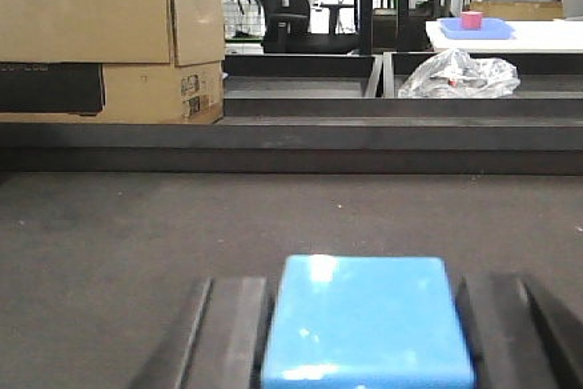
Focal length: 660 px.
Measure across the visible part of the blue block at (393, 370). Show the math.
Physical span: about 2.7 cm
Edge pixels: (261, 370), (473, 370)
Span in pixels = 473 - 261 = 212 px
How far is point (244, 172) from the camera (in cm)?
95.9
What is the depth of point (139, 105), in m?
0.956
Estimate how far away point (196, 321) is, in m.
0.096
